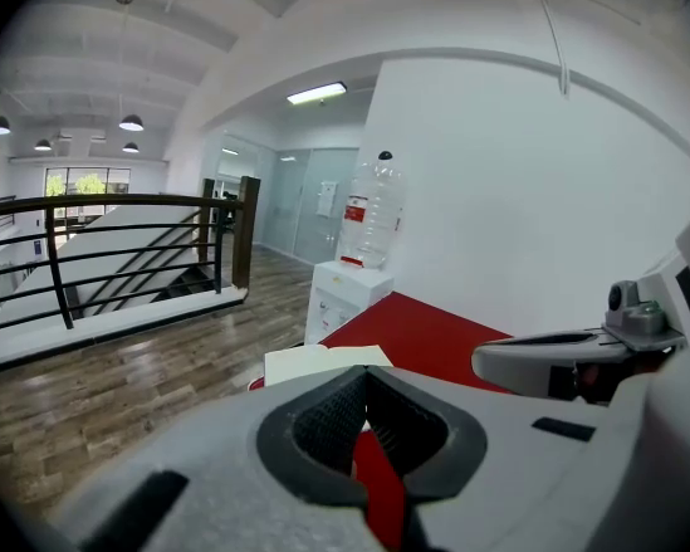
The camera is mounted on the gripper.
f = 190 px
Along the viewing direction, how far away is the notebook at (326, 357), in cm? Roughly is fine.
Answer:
41 cm
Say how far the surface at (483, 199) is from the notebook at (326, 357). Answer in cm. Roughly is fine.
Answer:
87 cm
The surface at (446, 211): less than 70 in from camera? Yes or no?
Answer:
yes
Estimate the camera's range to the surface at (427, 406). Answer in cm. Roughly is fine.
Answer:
6 cm
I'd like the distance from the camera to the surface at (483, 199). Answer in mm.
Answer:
671 mm
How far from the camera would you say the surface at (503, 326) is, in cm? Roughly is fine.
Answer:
68 cm
